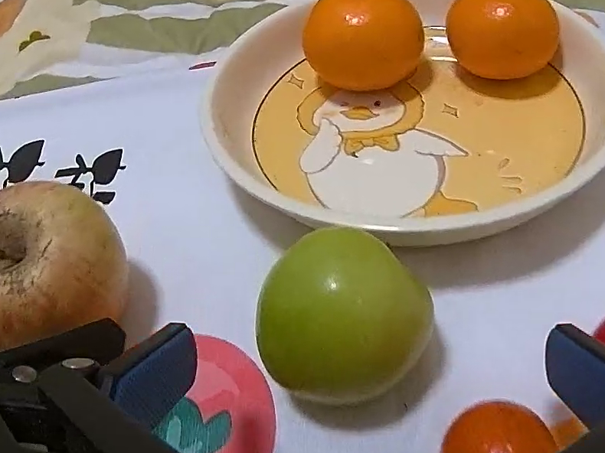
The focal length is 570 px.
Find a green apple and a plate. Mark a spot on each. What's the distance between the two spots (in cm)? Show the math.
Green apple: at (343, 317), depth ≈ 15.5 cm
Plate: at (220, 138), depth ≈ 23.7 cm
Offset in the image plane ≈ 8.0 cm
Depth offset = 23.7 − 15.5 = 8.2 cm
Total distance = √(offset in the image plane² + depth offset²) = √(8.0² + 8.2²) = 11.5 cm
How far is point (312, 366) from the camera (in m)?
0.158
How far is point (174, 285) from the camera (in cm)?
22.4
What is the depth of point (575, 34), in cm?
27.3
